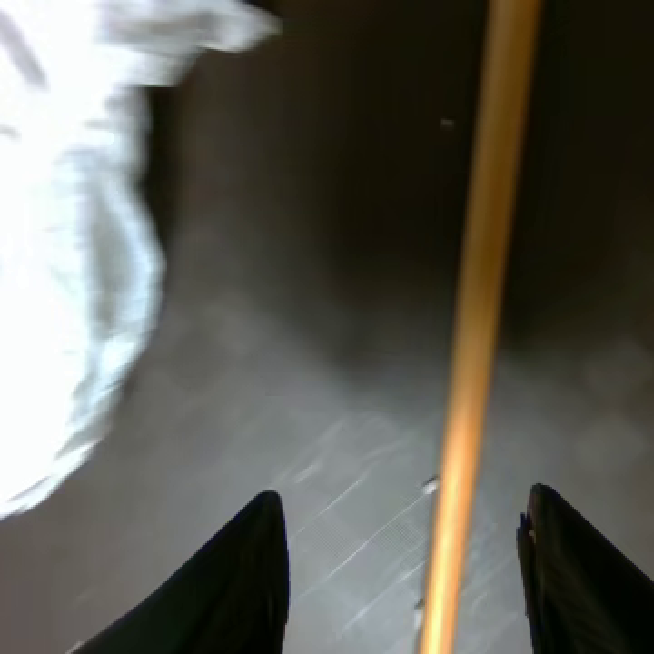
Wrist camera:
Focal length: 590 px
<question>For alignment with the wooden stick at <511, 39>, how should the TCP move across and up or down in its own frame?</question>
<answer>Right 0.9in and up 2.9in.</answer>
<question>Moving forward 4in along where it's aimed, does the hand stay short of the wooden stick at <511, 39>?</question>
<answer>No.</answer>
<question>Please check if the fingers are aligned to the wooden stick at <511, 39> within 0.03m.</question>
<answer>No.</answer>
